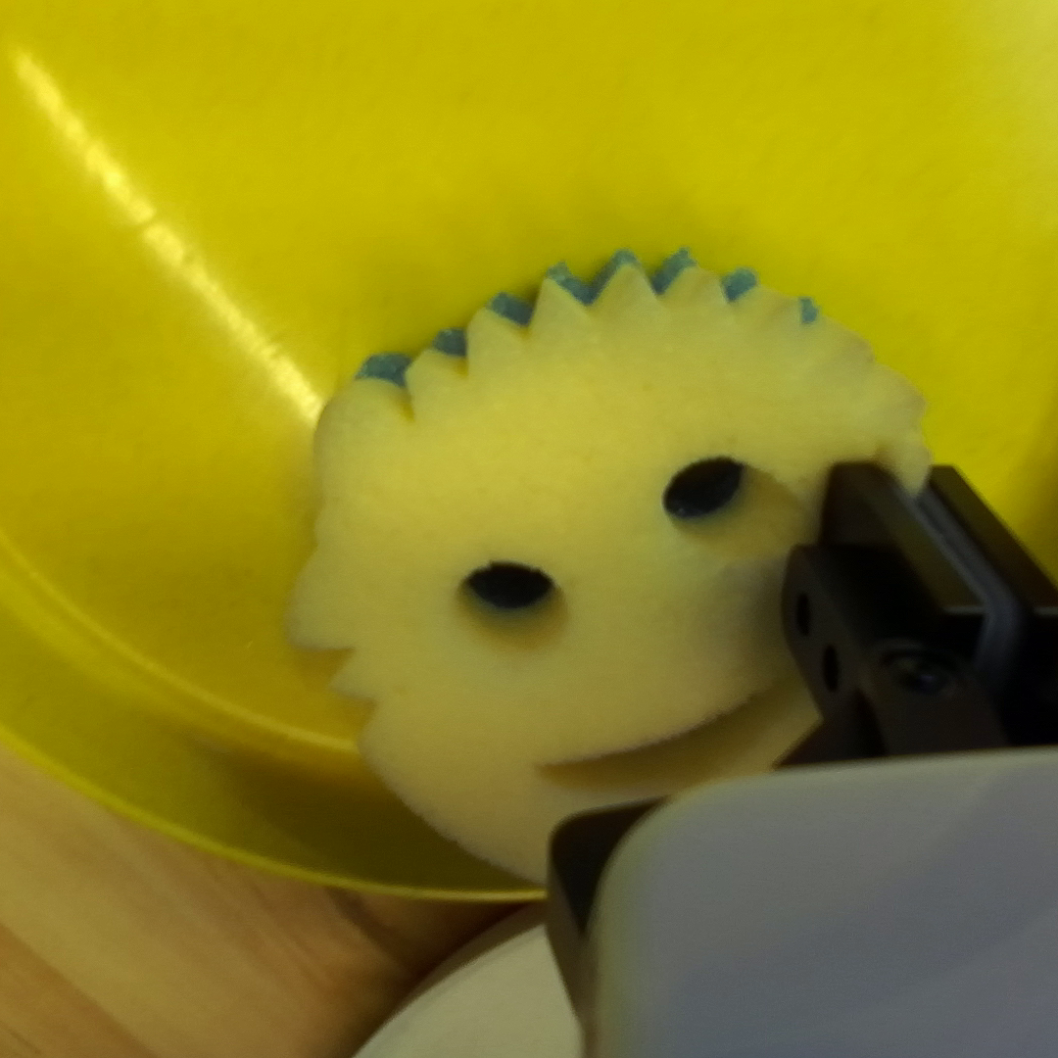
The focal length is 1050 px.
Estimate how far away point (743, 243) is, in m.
0.177
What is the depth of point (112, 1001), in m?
0.244
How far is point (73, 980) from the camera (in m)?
0.243
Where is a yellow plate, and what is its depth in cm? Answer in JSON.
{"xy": [121, 393], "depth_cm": 19.2}
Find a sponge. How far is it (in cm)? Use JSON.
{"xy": [593, 531], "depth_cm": 15.8}
